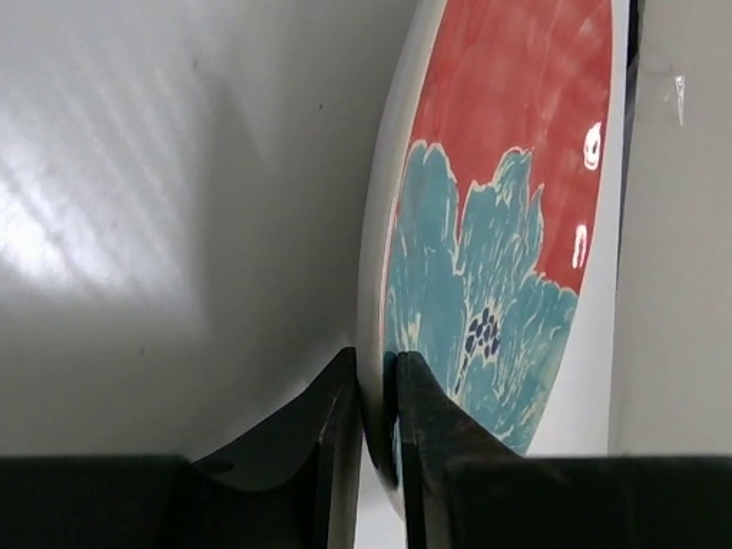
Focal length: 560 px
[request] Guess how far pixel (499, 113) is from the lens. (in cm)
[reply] 18.8 cm.
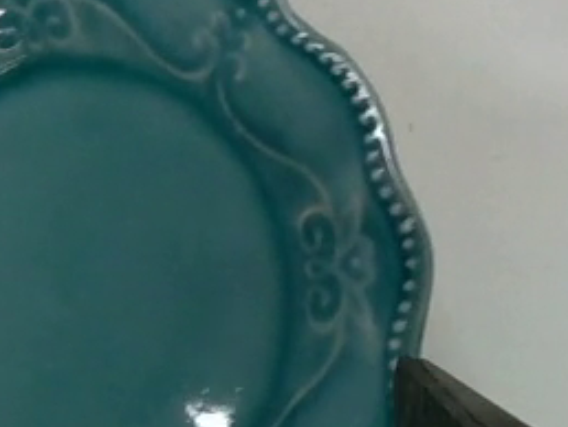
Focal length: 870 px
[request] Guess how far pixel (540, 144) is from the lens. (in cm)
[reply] 30.4 cm.
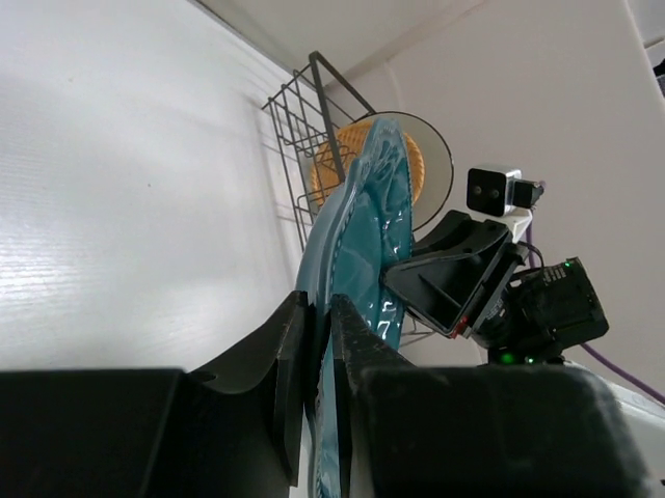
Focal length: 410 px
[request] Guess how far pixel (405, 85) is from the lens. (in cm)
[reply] 83.1 cm.
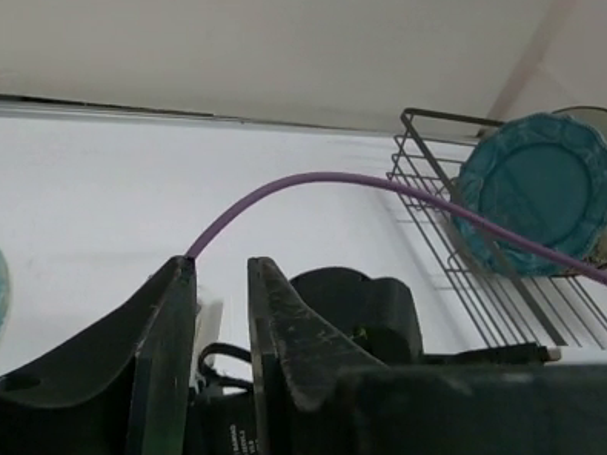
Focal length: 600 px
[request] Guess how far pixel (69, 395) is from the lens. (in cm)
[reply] 6.3 cm.
